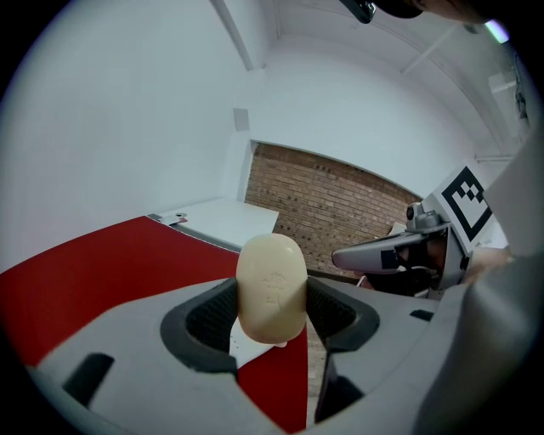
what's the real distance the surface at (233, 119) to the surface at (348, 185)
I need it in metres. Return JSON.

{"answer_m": 1.432}

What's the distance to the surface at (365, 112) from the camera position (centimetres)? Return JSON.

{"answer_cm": 99.8}

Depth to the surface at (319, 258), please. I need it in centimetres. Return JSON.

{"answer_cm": 161.9}

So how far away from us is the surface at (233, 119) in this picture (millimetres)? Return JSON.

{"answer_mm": 1041}

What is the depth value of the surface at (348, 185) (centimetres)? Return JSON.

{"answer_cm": 134.9}

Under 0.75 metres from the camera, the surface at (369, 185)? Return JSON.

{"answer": false}

